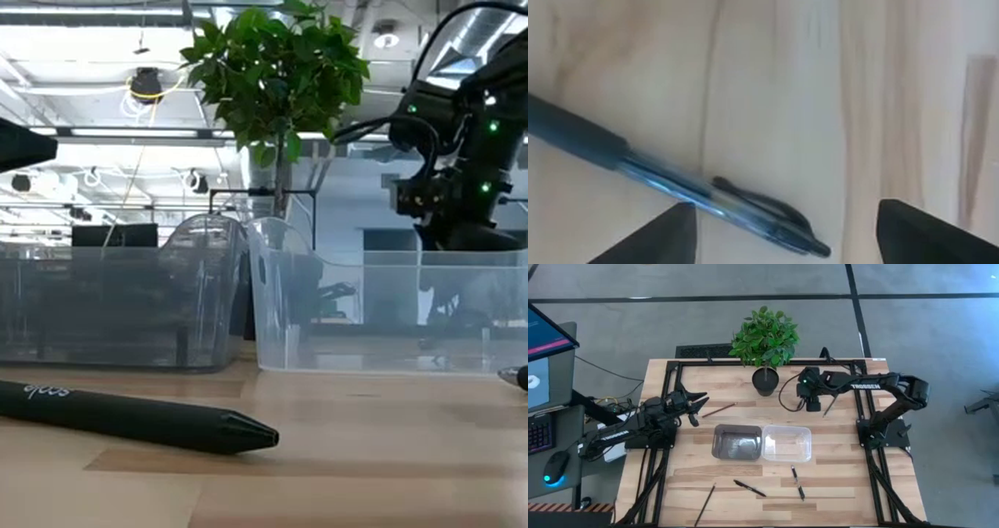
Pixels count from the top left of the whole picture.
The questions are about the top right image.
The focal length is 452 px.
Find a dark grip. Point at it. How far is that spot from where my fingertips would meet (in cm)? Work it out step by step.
Where the fingertips would meet: pixel (788, 215), depth ≈ 10.9 cm
Dark grip: pixel (561, 127), depth ≈ 13.3 cm
Ahead = object depth − fingertip depth = 13.3 − 10.9 = 2.4 cm
Right of the fingertips ≈ -6.5 cm
Down from the fingertips ≈ -2.2 cm
Distance = √(ahead² + right² + down²) = √(2.4² + (-6.5)² + (-2.2)²) = 7.3 cm
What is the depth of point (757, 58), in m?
0.163
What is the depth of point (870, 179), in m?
0.187
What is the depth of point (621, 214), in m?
0.148
